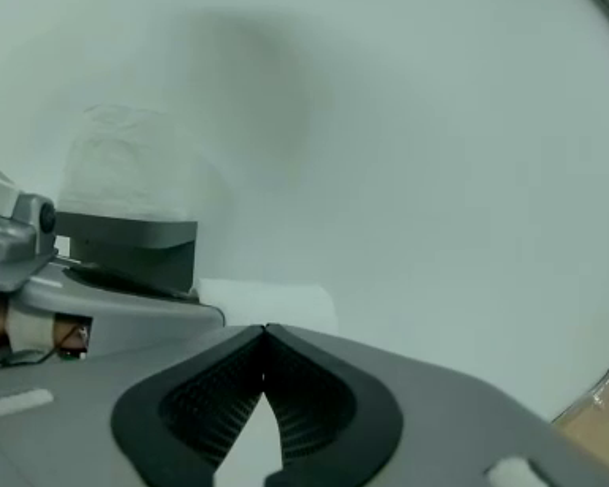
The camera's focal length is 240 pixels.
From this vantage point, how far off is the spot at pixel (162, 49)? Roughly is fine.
Around 20 cm.

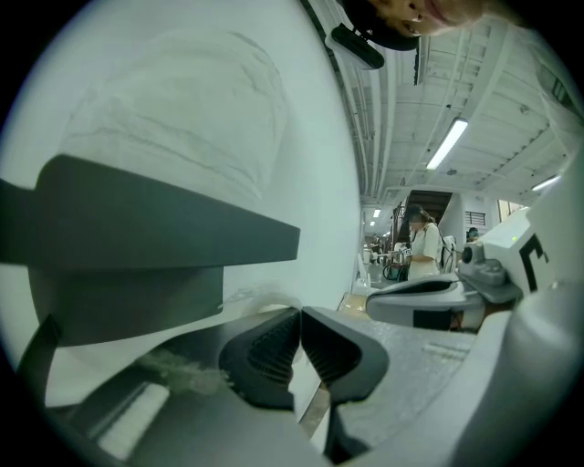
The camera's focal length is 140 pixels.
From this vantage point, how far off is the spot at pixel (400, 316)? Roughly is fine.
Around 9 cm.

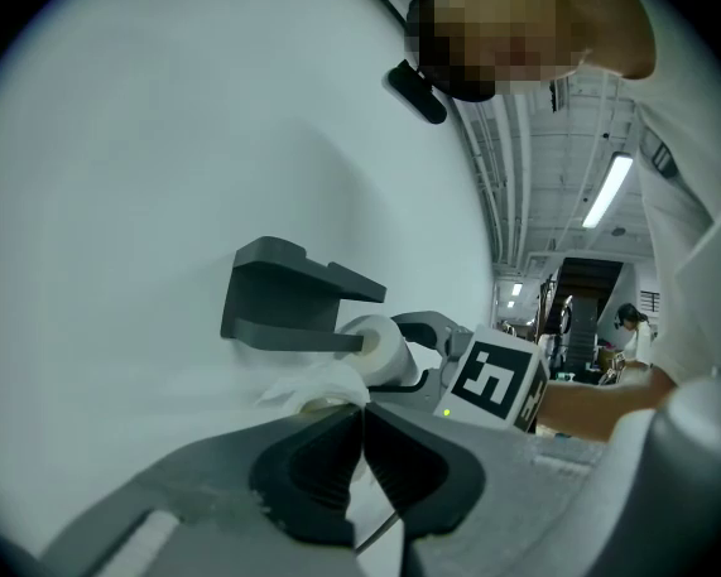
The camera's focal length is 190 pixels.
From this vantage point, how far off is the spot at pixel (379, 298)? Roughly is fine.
Around 24 cm.

